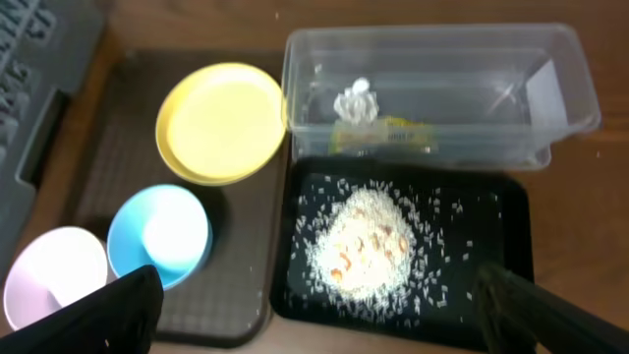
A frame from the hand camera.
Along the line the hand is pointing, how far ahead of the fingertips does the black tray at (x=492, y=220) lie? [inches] Roughly 10.0 in
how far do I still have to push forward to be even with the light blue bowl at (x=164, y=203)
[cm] Roughly 27.8 cm
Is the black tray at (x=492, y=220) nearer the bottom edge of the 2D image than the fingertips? No
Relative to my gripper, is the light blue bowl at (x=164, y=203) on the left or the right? Left
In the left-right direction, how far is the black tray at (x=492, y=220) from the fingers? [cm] 21.7 cm to the right
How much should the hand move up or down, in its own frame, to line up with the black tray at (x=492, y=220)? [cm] 13.7 cm down
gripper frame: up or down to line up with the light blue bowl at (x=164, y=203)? Down
